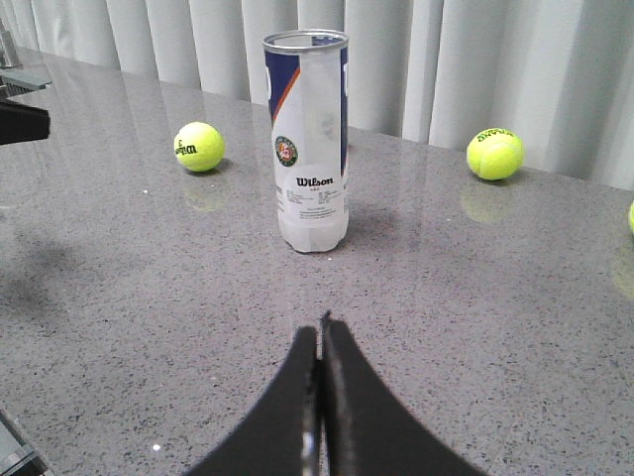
Given 0.034 m, is point (311, 414) nearer the camera than that?
nope

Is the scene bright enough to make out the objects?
Yes, the scene is well lit and the main objects are easy to make out.

How far does point (530, 267) lie from the point of view of this shot?
0.481 m

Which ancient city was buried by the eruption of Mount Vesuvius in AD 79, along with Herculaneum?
Pompeii was buried by that eruption.

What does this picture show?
A Wilson tennis ball can stands on a grey speckled surface with several yellow-green balls around it, and a dark gripper part reaches in from the bottom.

Of the can located at (310, 140) and point (75, 66), which is a longer way from the camera?
point (75, 66)

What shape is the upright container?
A tall cylinder

